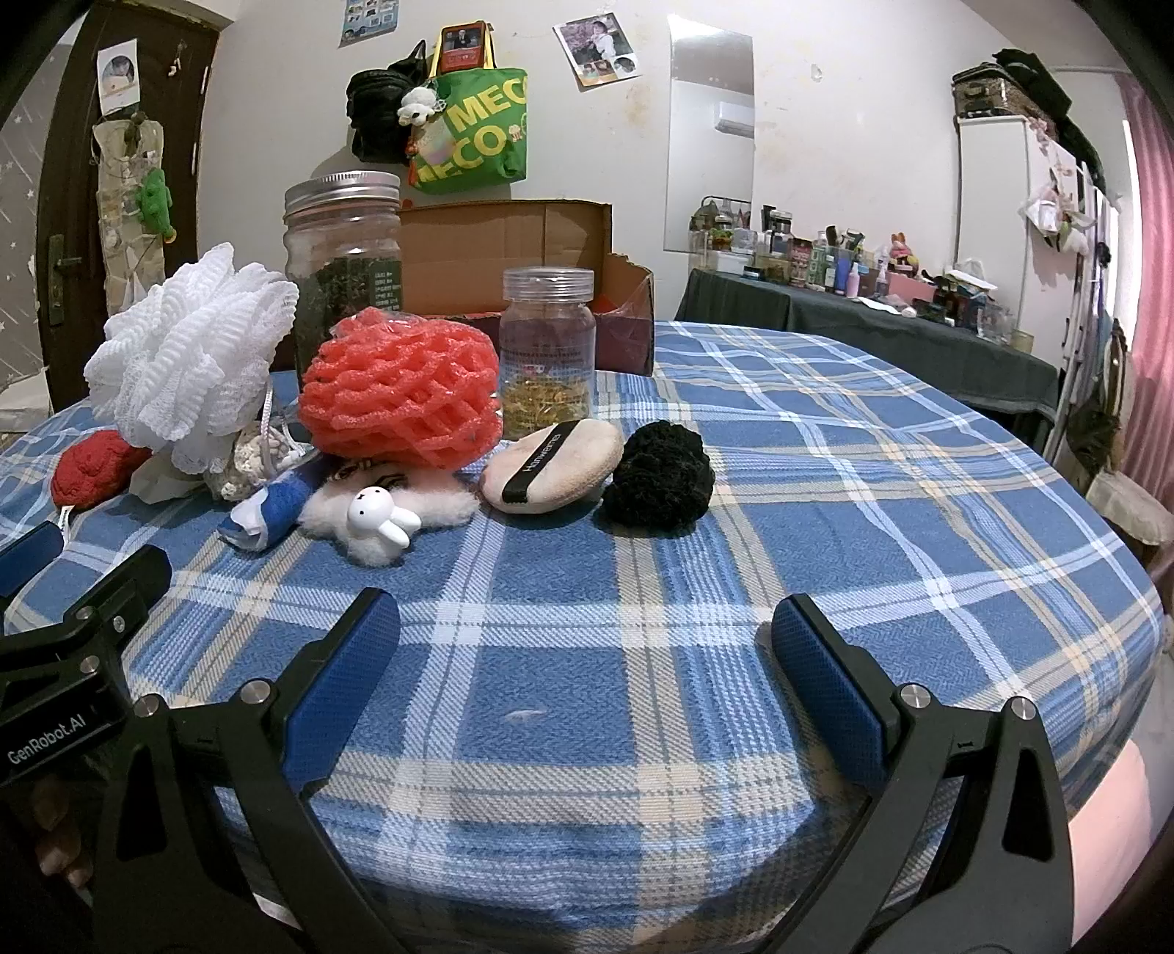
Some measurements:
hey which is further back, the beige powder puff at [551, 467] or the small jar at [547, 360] The small jar, it's more distant.
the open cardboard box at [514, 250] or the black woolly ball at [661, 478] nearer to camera the black woolly ball
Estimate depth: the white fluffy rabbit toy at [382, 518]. Roughly 0.125 m.
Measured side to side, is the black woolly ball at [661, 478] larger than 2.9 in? no
